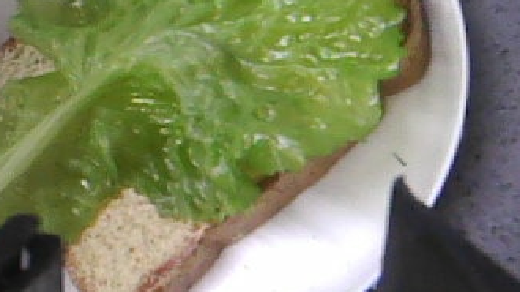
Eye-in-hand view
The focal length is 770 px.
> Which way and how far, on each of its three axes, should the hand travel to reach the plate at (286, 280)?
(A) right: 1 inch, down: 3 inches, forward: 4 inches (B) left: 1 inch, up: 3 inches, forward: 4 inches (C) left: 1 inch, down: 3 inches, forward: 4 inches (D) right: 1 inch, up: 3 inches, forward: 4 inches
A
